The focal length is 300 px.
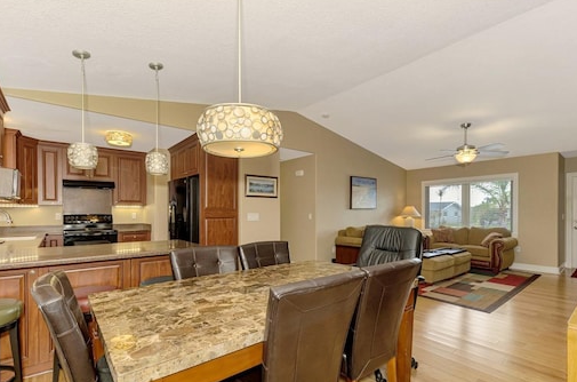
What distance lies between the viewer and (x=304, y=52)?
9.24 feet

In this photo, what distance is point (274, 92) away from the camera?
3.90 meters

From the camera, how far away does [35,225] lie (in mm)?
4526

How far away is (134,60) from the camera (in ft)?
8.48

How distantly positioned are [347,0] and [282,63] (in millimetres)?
1016

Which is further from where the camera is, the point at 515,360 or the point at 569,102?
the point at 569,102

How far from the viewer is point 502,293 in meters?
4.50

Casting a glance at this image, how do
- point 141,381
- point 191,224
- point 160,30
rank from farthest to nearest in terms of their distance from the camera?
1. point 191,224
2. point 160,30
3. point 141,381

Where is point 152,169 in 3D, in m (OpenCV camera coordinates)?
(-1.46, -0.22, 3.08)

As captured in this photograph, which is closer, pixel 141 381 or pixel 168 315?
pixel 141 381

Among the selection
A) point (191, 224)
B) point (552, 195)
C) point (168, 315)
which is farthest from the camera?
point (552, 195)

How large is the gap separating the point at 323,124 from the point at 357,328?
4.91 m

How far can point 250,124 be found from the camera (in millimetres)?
1341

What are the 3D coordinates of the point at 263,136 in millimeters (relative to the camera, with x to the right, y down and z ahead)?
(-122, -246, 1381)

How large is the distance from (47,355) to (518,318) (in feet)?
15.2

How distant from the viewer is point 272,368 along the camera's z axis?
3.50ft

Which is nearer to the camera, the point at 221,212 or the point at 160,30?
the point at 160,30

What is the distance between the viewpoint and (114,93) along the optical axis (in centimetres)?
327

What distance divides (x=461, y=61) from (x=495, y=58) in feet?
1.07

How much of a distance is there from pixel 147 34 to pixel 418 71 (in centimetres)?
308

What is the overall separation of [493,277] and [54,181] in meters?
7.68

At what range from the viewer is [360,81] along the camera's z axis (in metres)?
3.74

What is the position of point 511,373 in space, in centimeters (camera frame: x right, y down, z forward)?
(170, 141, 232)
